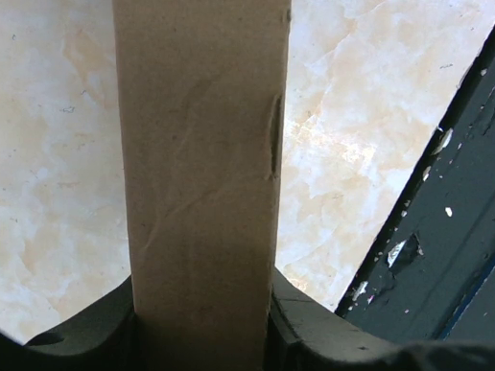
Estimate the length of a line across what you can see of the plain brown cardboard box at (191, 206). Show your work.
Real span: about 2.9 cm
Endpoints: (127, 206), (277, 206)
Apparent span = 277 - 127 = 150 px
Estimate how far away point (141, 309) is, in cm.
8.8
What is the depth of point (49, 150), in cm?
21.2
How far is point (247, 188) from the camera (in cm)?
7.8
